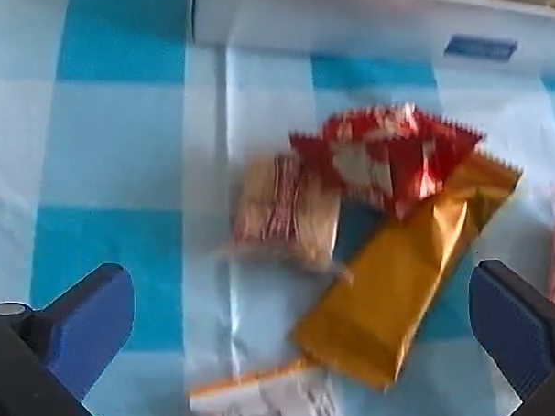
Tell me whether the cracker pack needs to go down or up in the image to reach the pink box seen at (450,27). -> up
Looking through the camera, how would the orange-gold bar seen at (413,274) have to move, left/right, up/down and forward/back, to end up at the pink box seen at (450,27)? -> right by 22 mm, up by 93 mm, forward by 43 mm
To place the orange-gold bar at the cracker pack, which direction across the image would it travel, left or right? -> left
